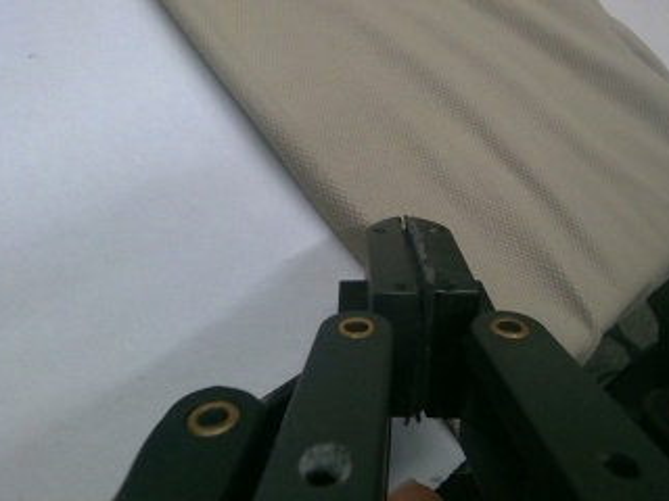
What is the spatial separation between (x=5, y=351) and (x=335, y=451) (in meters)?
0.087

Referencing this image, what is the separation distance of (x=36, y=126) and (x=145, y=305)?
0.063 m

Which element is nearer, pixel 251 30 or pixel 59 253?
pixel 59 253

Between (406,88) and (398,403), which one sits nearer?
(398,403)

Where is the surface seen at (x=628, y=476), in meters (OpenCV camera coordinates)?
(0.031, 0.024, 0.046)

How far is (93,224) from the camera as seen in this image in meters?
0.117

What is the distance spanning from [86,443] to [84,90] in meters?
0.099

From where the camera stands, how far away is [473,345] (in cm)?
6.9

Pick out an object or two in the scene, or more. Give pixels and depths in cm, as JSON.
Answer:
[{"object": "trouser leg", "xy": [500, 126], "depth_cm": 15.8}]

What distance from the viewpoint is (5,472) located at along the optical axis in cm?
9.2

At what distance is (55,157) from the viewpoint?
124 mm

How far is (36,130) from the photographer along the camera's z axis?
12.7 centimetres

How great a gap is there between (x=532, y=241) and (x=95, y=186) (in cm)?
12.5

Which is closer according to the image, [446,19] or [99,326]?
[99,326]

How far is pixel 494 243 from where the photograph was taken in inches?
5.02

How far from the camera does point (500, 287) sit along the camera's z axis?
4.75 inches

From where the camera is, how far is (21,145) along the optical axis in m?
0.124

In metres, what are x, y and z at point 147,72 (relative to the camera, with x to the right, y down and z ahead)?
(-0.058, -0.056, 0.143)
